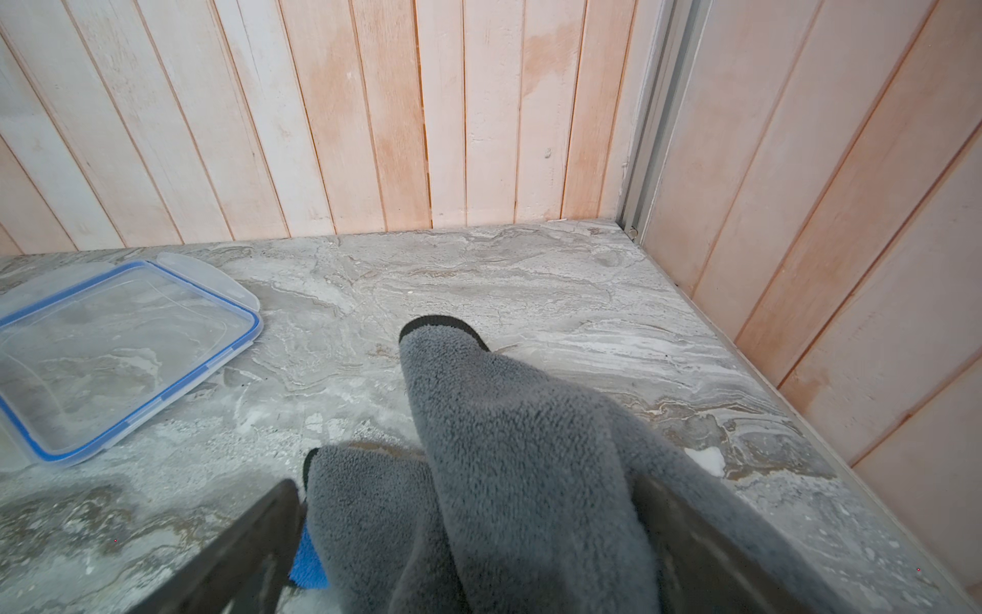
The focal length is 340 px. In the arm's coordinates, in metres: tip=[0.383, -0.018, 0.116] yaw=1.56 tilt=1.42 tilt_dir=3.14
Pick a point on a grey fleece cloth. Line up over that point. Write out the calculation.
Grey fleece cloth: at (533, 489)
Where the gripper would land: below the picture
Error right in the picture ≈ 0.015 m
Error up in the picture ≈ -0.006 m (measured in the arm's xy plane; from this camera angle, the point appears above the landing spot)
Picture right, in the arm's axes = (cos(yaw), sin(yaw)) = (cos(1.56), sin(1.56)) = (0.011, 1.000)
Picture up, in the arm's axes = (-sin(yaw), cos(yaw)) = (-1.000, 0.011)
Move = error right × picture right + error up × picture up = 0.015 × (0.011, 1.000) + (-0.006) × (-1.000, 0.011) = (0.006, 0.015) m
Target = tip + move = (0.383, -0.018) + (0.006, 0.015) = (0.389, -0.003) m
Length of the move = √(0.006² + 0.015²) = 0.016 m
Lined up already (within 0.02 m)? 0.016 < 0.02, so yes
